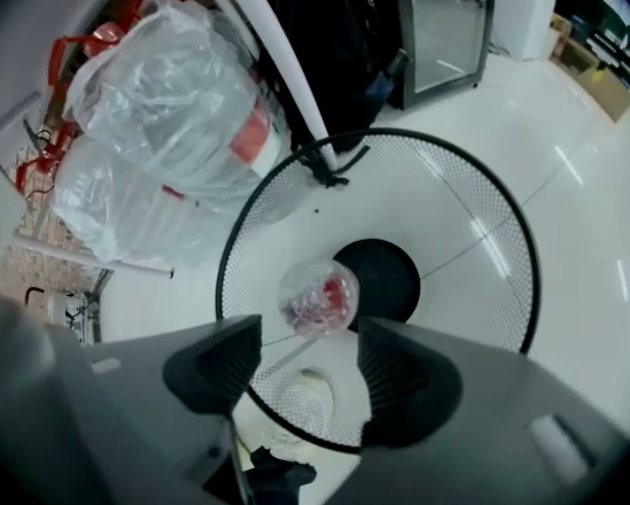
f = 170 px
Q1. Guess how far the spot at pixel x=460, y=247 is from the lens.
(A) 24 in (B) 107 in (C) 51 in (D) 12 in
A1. (D) 12 in

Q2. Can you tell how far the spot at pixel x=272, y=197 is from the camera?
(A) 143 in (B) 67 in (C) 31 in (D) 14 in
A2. (D) 14 in

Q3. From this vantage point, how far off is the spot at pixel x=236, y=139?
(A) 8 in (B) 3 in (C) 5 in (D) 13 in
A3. (A) 8 in

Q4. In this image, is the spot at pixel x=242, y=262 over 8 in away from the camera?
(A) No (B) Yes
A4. (B) Yes

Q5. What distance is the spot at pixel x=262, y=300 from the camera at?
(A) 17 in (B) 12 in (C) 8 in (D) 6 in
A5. (A) 17 in

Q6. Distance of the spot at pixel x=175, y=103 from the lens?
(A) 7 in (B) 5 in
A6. (B) 5 in

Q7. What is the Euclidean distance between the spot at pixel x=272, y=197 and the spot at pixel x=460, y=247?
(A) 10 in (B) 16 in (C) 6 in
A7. (B) 16 in

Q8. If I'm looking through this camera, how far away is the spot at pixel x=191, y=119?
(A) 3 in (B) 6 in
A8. (B) 6 in

